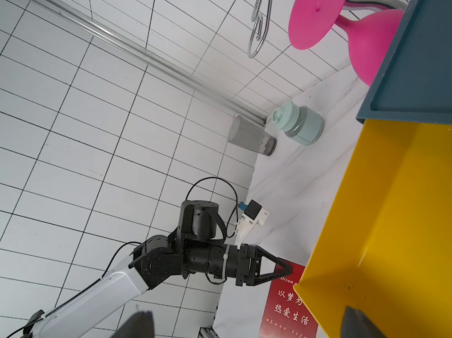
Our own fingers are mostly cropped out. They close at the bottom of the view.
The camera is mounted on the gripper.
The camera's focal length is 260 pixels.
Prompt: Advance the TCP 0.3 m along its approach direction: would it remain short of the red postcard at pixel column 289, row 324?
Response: No

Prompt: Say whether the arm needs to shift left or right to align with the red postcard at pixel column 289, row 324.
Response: right

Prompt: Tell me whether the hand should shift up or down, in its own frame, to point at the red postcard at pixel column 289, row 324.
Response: Down

